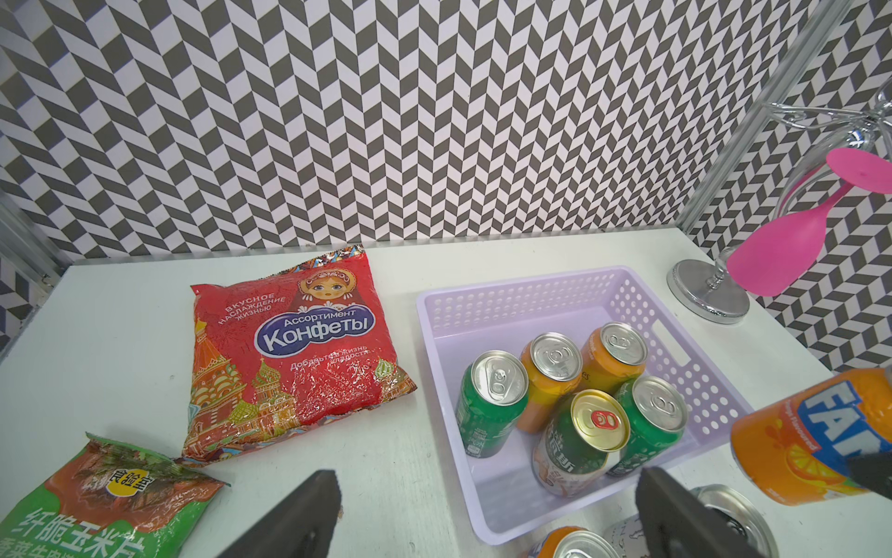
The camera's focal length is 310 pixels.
- How long is the gold-topped can seen at (587, 433) at its longest point? Roughly is fine.
- roughly 0.11 m
- Please identify which of the corner orange can seen at (794, 442) and the lavender basket is nearest the camera.
- the corner orange can
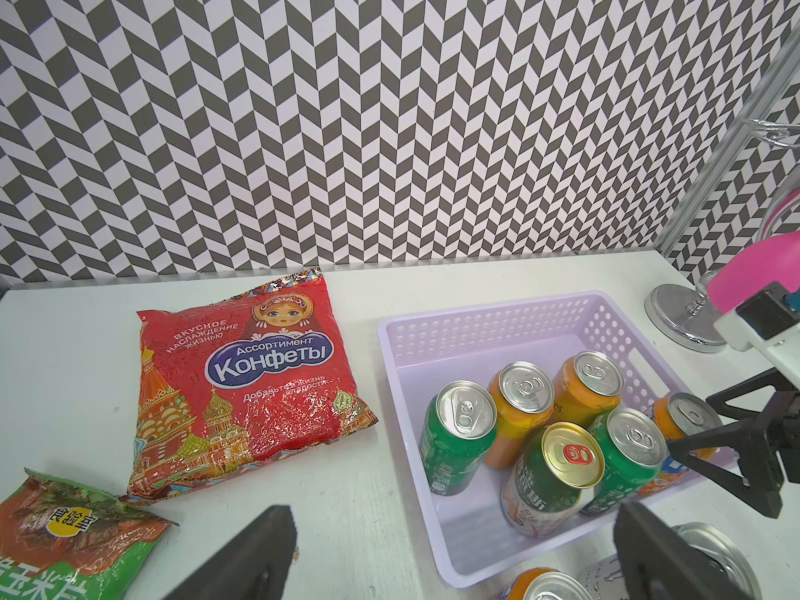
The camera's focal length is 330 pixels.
- Please identify which of the red candy bag seen at (247, 386) and the lavender basket is nearest the camera.
- the red candy bag
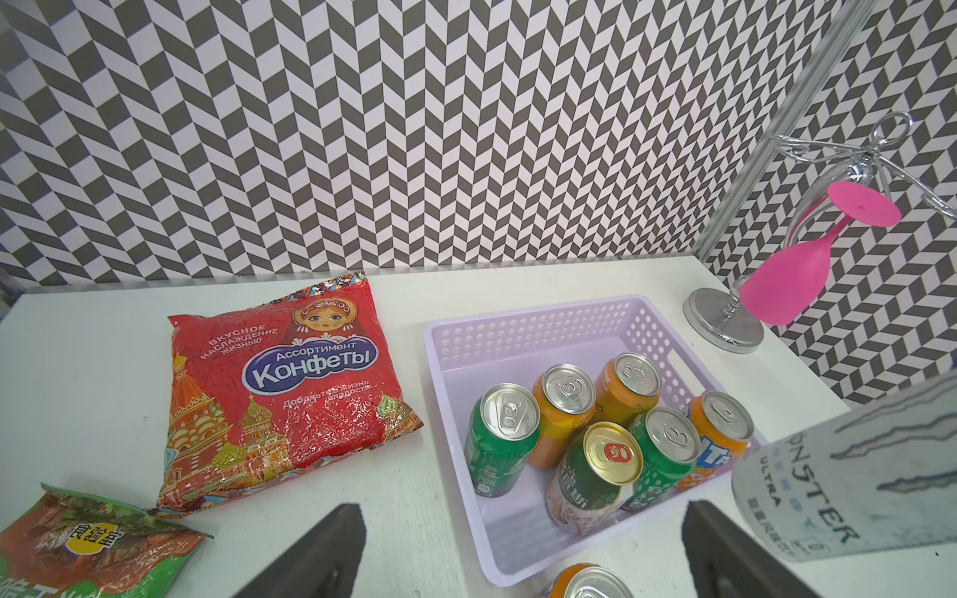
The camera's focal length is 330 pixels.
- Please identify which of the gold-topped can seen at (599, 468) and the corner orange can seen at (719, 416) is nearest the camera.
- the gold-topped can
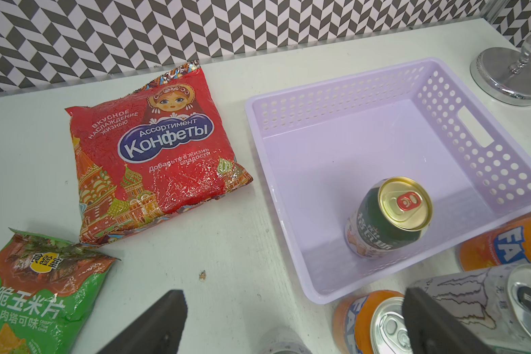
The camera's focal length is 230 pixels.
- Please identify which of the lavender basket and the orange metal can seen at (366, 315) is nearest the camera.
- the orange metal can
